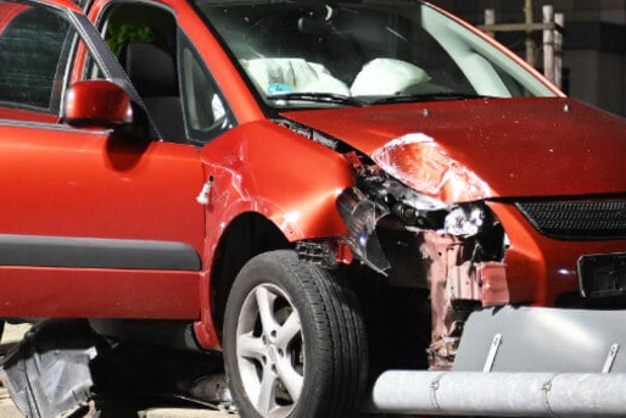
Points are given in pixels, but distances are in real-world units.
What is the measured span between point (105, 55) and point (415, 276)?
72.8 inches

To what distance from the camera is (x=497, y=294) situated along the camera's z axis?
6454 mm

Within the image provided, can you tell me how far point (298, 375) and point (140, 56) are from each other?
1937 millimetres

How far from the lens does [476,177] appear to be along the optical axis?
6521mm

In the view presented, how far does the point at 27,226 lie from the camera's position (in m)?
7.64

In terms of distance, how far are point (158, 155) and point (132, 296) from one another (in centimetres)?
60

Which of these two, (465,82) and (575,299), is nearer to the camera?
(575,299)

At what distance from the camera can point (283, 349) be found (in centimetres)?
680

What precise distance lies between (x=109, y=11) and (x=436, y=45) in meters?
1.51

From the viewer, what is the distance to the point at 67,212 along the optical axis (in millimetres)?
7557

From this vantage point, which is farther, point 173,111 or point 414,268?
point 173,111

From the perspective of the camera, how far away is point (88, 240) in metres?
7.51

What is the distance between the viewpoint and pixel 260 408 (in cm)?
692

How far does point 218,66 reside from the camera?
293 inches

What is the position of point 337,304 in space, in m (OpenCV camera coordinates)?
(0.09, 0.35, 6.65)

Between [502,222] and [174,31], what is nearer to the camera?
[502,222]

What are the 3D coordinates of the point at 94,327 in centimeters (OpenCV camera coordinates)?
(-97, 53, 797)

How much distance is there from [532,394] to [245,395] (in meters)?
1.33

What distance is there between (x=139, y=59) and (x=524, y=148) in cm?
204

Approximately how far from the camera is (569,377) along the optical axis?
19.9 ft

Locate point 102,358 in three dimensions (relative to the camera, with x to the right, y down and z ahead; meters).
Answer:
(-0.94, 0.67, 7.97)
